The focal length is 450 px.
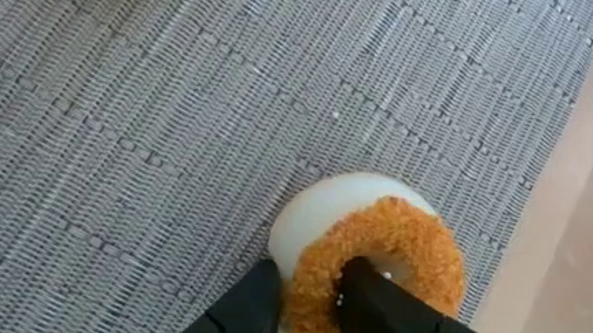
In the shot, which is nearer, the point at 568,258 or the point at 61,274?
the point at 61,274

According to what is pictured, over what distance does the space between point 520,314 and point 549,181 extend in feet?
0.131

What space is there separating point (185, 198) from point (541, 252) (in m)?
0.103

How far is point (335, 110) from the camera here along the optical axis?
0.112m

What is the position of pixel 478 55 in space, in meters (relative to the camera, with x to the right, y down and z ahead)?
(0.050, -0.031, 0.132)

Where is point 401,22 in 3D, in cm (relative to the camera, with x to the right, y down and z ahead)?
(2.7, -3.7, 12.3)

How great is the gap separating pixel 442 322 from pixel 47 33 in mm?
93

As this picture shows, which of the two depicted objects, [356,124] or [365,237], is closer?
[365,237]

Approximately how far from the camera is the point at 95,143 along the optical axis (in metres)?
0.090

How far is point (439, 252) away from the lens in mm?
95

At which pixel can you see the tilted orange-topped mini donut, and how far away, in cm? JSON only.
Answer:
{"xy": [417, 240], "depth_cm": 9.4}

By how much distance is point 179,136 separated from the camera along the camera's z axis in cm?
9.7

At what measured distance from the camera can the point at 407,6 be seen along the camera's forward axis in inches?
4.88

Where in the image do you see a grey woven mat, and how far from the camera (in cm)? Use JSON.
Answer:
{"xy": [58, 155], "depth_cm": 8.6}

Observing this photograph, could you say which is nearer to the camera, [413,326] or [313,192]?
[413,326]

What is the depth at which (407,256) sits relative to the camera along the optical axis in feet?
0.306

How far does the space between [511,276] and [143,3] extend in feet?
0.390

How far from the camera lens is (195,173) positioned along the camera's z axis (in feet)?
0.318

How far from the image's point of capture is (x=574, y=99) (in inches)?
5.69
